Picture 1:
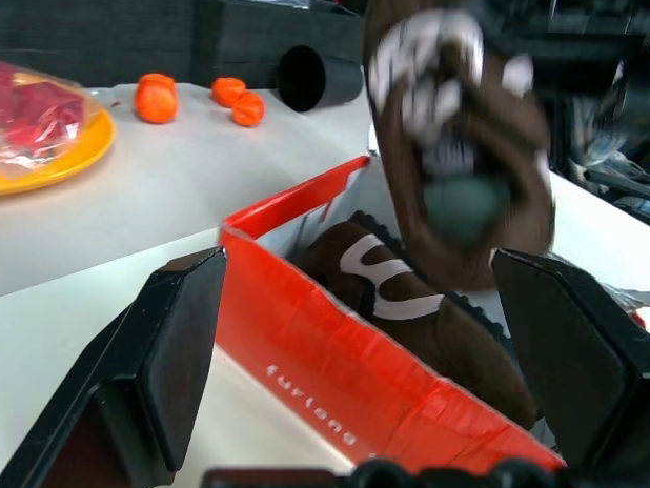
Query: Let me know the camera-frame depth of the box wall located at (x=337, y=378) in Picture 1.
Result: Approx. 17.3 centimetres
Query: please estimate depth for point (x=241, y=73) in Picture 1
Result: Approx. 49.3 centimetres
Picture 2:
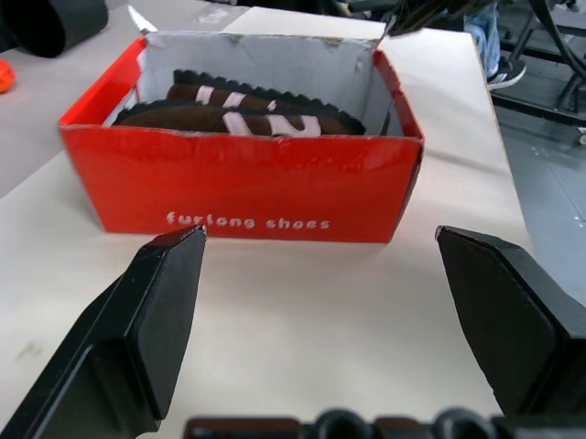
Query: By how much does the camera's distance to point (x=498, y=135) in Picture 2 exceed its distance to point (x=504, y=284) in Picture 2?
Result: Approx. 28.5 centimetres
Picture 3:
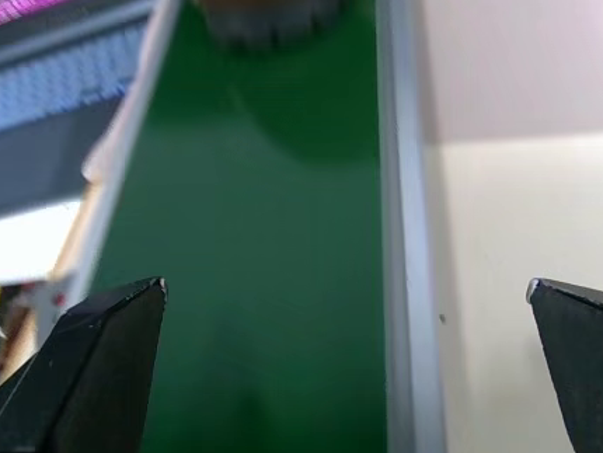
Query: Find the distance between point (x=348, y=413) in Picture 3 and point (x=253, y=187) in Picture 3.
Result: Approx. 7.0 centimetres
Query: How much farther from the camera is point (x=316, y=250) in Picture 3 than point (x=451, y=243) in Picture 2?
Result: 4.0 centimetres
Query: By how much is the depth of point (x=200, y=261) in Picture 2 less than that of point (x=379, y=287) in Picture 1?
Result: 11.0 centimetres
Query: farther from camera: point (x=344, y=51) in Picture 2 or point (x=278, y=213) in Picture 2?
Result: Point (x=344, y=51) in Picture 2
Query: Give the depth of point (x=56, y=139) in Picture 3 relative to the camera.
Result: Approx. 43.5 centimetres
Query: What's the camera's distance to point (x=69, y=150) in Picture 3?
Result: Approx. 42.0 centimetres
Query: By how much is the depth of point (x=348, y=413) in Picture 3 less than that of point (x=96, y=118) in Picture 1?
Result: 22.6 centimetres
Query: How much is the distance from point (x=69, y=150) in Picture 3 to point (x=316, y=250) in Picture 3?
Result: Approx. 33.9 centimetres
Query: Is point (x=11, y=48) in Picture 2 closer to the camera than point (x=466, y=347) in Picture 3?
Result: No
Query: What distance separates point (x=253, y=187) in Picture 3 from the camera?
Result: Approx. 15.7 centimetres
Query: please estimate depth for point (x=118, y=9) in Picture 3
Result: Approx. 50.7 centimetres
